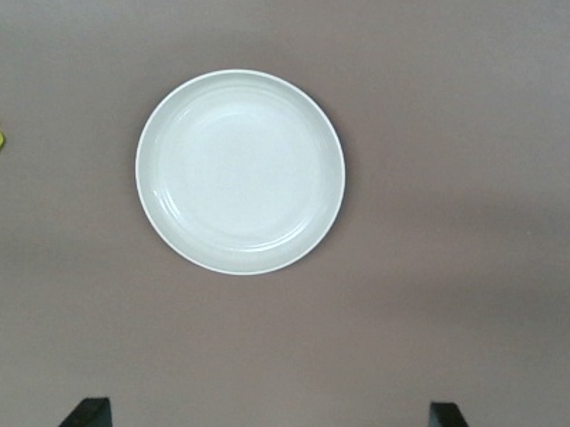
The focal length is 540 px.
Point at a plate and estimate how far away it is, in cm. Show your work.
Pixel: (240, 158)
Edge pixels: (136, 172), (344, 172)
Apparent size = 344 - 136 = 208 px
Actual size ~ 19.9 cm
Depth = focal length * actual size / apparent size = 540 * 19.9 / 208 = 51.7 cm
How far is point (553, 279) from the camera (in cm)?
56.6
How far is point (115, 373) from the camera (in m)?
0.60
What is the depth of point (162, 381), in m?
0.60
